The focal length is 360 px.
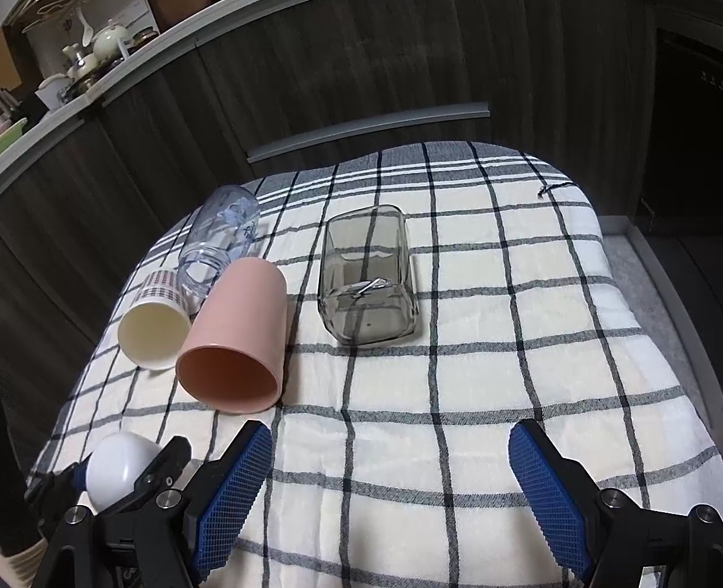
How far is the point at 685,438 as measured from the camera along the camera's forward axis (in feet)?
0.455

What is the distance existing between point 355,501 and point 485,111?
79.9 centimetres

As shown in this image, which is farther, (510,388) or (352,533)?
(510,388)

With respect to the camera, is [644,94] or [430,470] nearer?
[430,470]

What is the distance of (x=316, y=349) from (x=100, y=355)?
306 millimetres

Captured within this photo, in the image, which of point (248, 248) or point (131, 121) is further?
point (131, 121)

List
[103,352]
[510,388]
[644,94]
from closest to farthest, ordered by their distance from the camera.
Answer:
1. [510,388]
2. [103,352]
3. [644,94]

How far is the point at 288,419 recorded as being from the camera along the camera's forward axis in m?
0.234

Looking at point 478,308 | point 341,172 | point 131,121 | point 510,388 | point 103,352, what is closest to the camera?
point 510,388

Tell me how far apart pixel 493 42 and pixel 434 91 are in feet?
0.583

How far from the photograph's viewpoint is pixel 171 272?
34.2 cm

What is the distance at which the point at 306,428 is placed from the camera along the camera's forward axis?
0.226 metres

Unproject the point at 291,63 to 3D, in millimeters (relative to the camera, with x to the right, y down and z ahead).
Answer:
(-162, -511, 670)

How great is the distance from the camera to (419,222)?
1.140ft

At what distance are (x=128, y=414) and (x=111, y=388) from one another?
59mm

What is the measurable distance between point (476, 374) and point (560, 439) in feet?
0.228

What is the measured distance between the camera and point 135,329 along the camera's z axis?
277mm

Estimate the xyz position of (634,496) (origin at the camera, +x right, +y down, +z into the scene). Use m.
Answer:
(0.148, 0.108, 0.132)

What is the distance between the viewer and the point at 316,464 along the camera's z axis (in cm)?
20.6

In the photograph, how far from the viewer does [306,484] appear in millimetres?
197

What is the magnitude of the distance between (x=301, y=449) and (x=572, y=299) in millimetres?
220

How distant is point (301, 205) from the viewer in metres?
0.438

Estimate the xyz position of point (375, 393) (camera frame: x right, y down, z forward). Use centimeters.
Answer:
(0.9, 6.6, 23.3)
